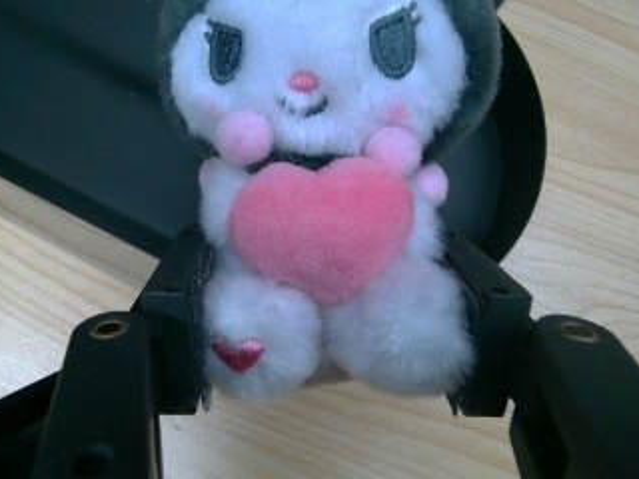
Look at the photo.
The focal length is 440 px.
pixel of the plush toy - x=328, y=200
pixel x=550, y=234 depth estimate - 0.195 m
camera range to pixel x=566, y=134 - 0.207 m
